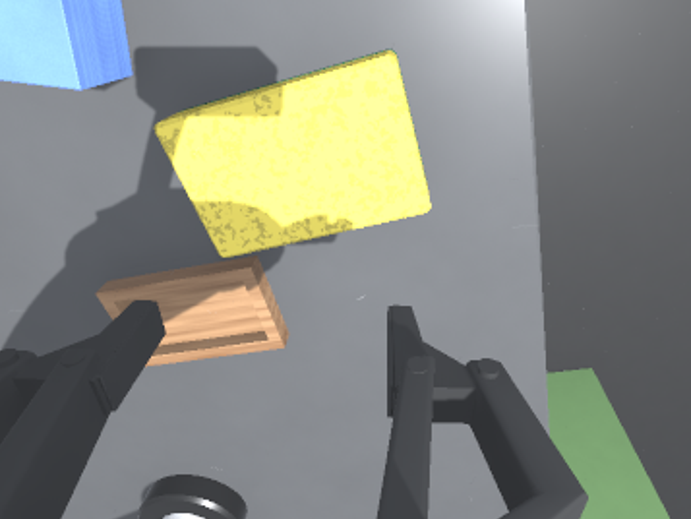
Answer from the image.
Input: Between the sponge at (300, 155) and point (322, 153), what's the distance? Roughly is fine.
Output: 1 cm.
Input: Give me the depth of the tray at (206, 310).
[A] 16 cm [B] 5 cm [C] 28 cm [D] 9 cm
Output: C
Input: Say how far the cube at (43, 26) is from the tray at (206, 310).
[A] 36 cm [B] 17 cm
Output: B
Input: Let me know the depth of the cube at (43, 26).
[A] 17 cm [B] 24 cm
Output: A
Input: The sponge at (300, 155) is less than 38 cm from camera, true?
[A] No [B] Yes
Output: B
